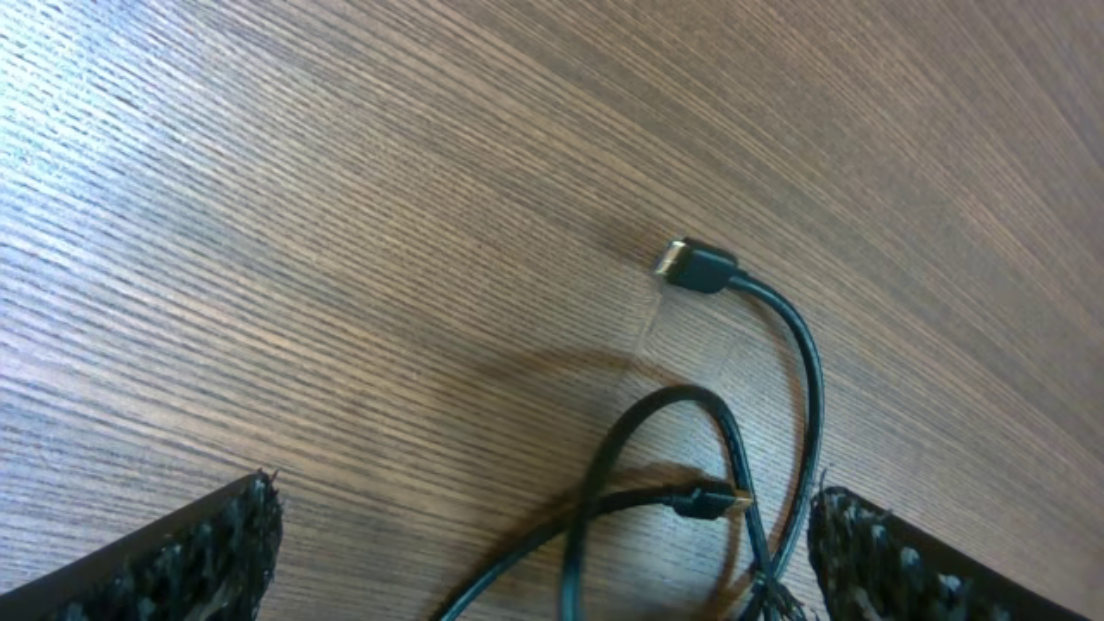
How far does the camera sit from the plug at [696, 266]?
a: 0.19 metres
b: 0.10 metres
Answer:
a
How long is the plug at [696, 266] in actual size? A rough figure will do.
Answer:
0.03 metres
